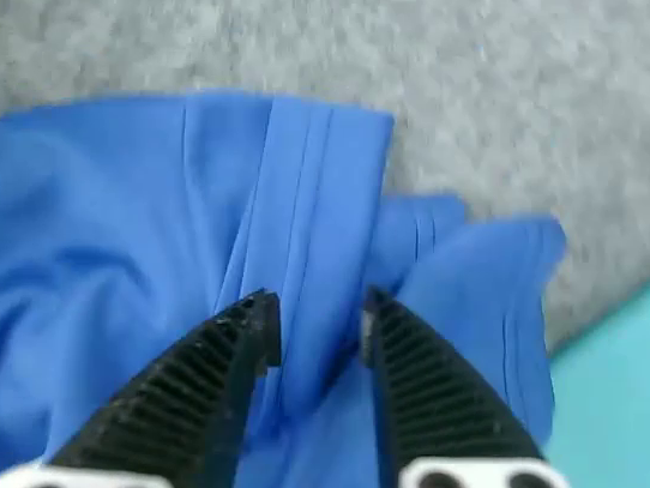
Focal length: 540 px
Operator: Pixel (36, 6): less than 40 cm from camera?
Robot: Yes.
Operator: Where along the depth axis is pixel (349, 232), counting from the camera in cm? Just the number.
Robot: 16.5
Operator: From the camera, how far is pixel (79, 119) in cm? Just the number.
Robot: 16.4
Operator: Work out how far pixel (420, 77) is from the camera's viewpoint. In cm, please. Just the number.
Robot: 18.1
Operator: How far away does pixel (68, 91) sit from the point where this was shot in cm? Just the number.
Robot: 17.1
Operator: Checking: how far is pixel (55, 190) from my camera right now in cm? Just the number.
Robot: 16.2
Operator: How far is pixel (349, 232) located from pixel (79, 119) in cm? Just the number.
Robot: 8.9
